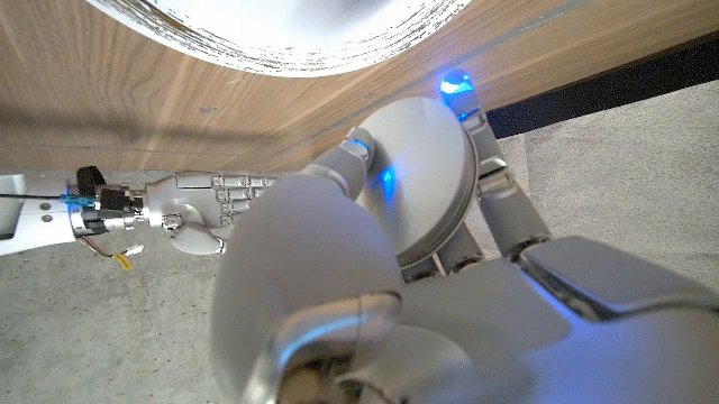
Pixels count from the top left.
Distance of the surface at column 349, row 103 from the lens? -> Depth: 388 mm.
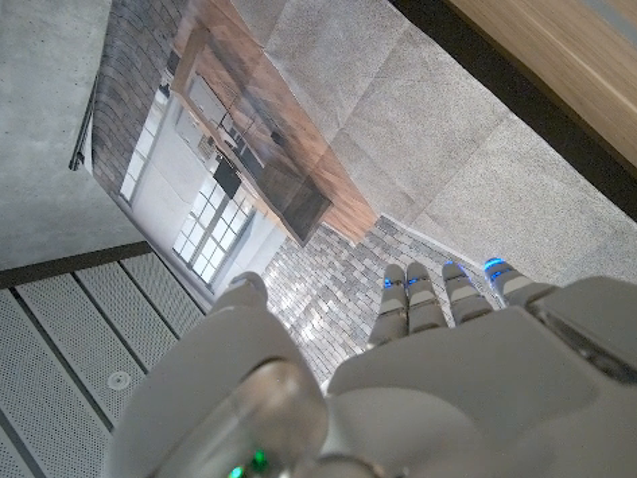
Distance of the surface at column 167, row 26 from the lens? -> Depth: 757 mm.
